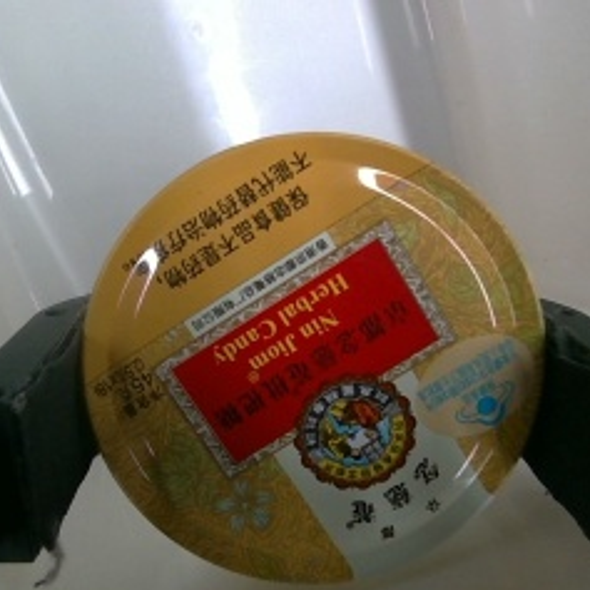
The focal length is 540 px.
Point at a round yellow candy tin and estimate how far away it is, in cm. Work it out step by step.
Location: (314, 332)
Opposite edges: (85, 358), (538, 358)
Span in the image = 538 - 85 = 453 px
True span ~ 6.9 cm
Distance from the camera = focal length * true span / span in the image = 540 * 6.9 / 453 = 8.2 cm
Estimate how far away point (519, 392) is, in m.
0.084
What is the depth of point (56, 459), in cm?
7.5
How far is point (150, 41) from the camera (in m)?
0.164
